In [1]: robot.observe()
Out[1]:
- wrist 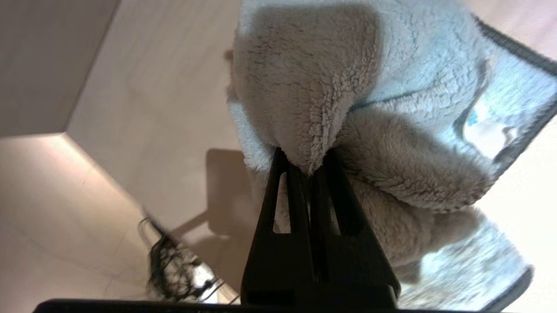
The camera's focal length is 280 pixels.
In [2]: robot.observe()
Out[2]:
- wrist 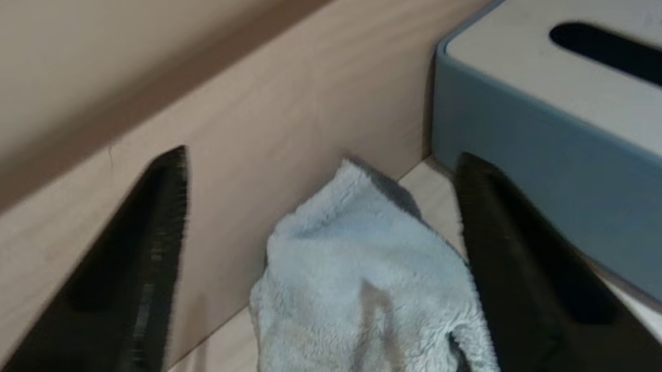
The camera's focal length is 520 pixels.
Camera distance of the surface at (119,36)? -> 164 millimetres.
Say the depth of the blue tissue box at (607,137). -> 227 millimetres.
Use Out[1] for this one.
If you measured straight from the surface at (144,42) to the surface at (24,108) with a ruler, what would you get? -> 88 millimetres.
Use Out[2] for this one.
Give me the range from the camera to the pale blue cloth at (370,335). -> 221 millimetres.
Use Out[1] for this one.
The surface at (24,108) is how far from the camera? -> 176 millimetres.
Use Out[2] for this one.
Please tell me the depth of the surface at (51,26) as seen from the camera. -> 147 millimetres.
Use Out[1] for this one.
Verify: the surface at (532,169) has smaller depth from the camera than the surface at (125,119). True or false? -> True.
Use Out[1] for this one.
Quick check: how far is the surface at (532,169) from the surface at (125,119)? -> 226 millimetres.
